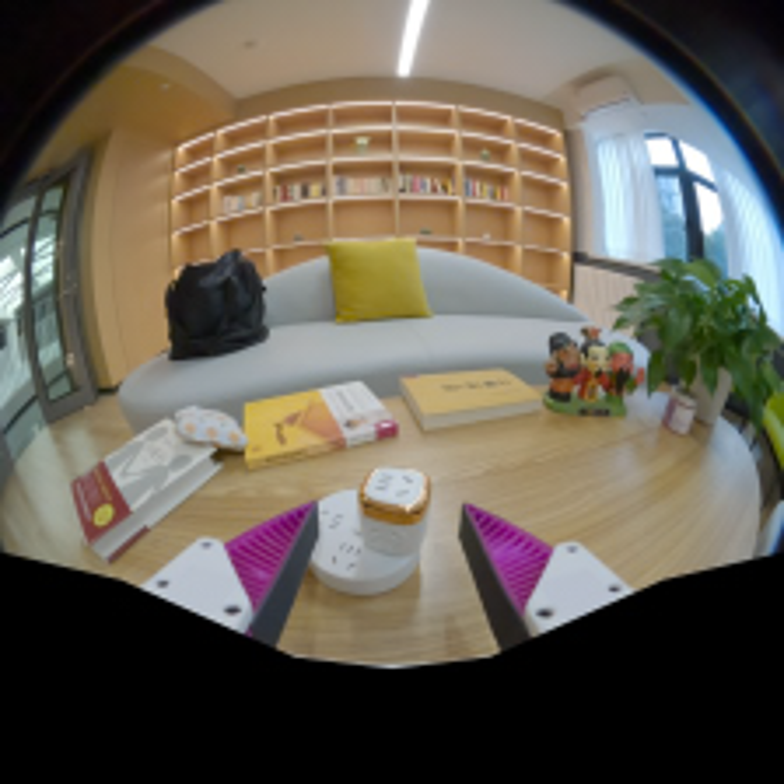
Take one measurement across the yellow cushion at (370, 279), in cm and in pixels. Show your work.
Actual size ≈ 34.6 cm
Edge pixels: (332, 282), (416, 277)
Apparent size = √((416 - 332)² + (282 - 277)²) = 84 px
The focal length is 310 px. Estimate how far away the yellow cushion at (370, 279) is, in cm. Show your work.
Depth = focal length × actual size / apparent size = 310 × 34.6 / 84 = 127.7 cm
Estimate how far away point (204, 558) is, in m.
0.081
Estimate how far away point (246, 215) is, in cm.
216.3
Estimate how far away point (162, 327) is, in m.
2.124
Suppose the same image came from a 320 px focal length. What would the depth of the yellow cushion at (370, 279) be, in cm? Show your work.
Depth = focal length × actual size / apparent size = 320 × 34.6 / 84 = 131.8 cm
